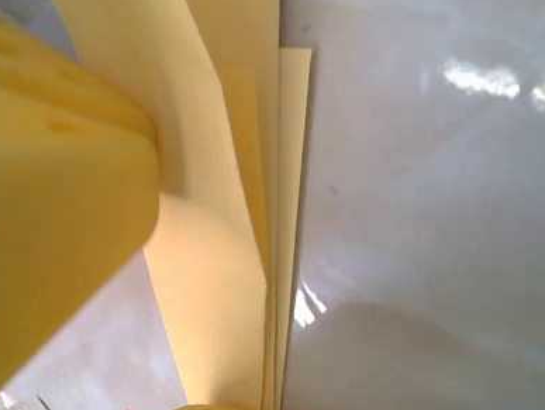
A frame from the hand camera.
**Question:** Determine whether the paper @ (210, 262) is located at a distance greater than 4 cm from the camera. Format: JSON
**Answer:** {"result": true}

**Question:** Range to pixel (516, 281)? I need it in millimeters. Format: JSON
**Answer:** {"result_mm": 63}

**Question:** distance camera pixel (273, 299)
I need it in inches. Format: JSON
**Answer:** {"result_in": 3.2}

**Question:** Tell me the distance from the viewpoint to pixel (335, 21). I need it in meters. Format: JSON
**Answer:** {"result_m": 0.071}

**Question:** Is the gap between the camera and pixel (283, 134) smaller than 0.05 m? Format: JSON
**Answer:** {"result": false}

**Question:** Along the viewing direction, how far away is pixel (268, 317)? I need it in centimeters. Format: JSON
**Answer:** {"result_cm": 8.1}

